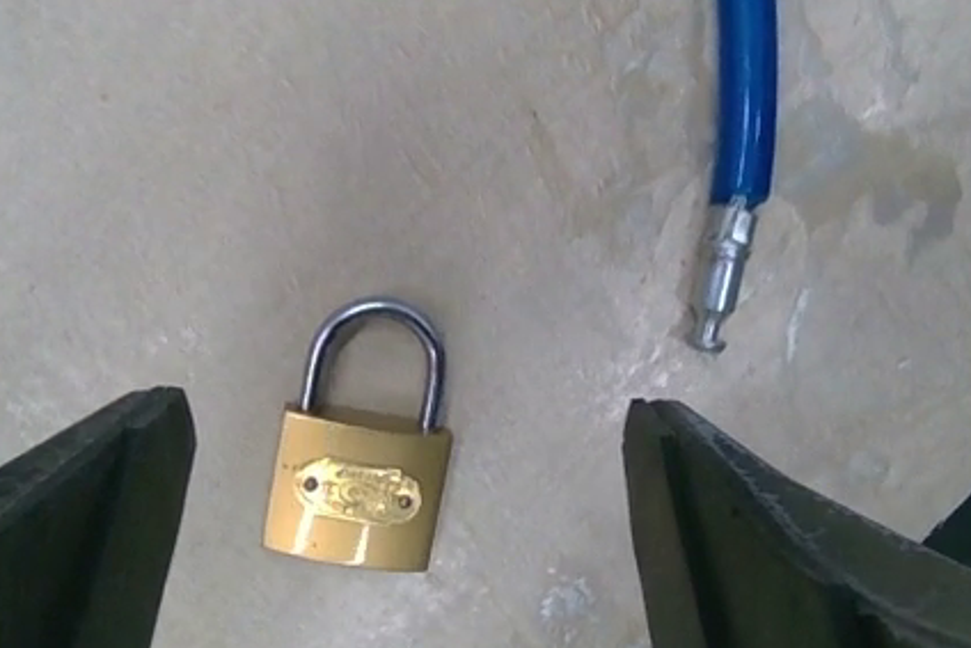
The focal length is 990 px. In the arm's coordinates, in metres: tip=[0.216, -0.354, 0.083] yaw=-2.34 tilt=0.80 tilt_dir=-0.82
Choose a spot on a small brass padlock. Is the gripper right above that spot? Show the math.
Small brass padlock: pixel (365, 461)
Spot straight below the gripper: (399, 349)
Offset right in the picture ≈ -0.007 m
Offset up in the picture ≈ -0.023 m
Picture right, in the arm's axes = (cos(yaw), sin(yaw)) = (cos(-2.34), sin(-2.34)) = (-0.696, -0.718)
Picture up, in the arm's axes = (-sin(yaw), cos(yaw)) = (0.718, -0.696)
Move = offset right × picture right + offset up × picture up = -0.007 × (-0.696, -0.718) + (-0.023) × (0.718, -0.696) = (-0.012, 0.021) m
Goal = tip + move = (0.216, -0.354) + (-0.012, 0.021) = (0.204, -0.333) m
Length of the move = √((-0.012)² + 0.021²) = 0.024 m
Lined up (within 0.02 m)? 0.024 ≥ 0.02, so no
